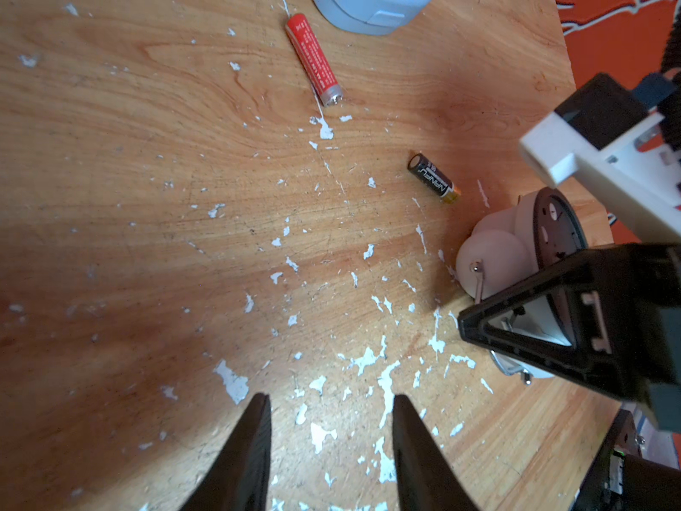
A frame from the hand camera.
In its own frame, the gripper should go toward the red battery by 0.9 in to the left and 4.6 in up.
Along the camera's viewing axis, the red battery is 6.5 in out.
